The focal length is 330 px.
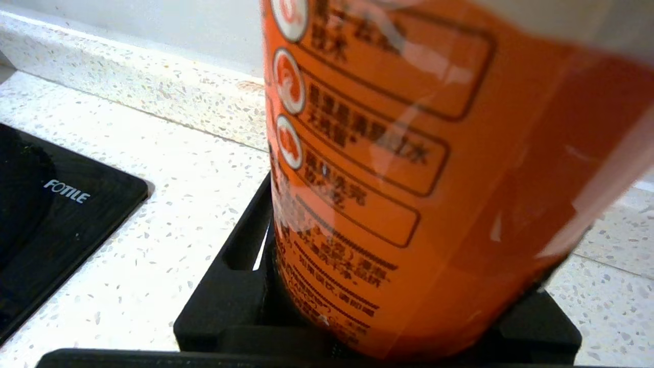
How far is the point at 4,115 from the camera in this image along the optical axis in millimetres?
220

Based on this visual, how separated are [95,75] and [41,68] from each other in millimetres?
57

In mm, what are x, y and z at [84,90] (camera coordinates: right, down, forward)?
(-175, -70, 235)

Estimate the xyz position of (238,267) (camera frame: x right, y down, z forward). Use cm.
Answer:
(-2.3, 2.0, 8.4)

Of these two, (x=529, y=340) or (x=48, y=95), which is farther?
(x=48, y=95)

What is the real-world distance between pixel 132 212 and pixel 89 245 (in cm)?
2.5

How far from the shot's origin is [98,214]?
6.46 inches

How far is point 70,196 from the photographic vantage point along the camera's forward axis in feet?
0.559

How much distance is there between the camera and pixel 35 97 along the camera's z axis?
0.232 meters

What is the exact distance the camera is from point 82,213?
0.537ft

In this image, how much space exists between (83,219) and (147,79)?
3.93 inches

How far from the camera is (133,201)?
0.563ft

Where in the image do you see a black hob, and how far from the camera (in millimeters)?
[61,204], 167 millimeters

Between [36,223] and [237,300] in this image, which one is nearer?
[237,300]

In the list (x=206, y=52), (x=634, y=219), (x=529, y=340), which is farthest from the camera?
(x=206, y=52)

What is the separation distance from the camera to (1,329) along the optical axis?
13.1 centimetres

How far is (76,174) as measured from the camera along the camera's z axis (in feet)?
0.592

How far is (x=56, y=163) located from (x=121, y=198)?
5.2cm
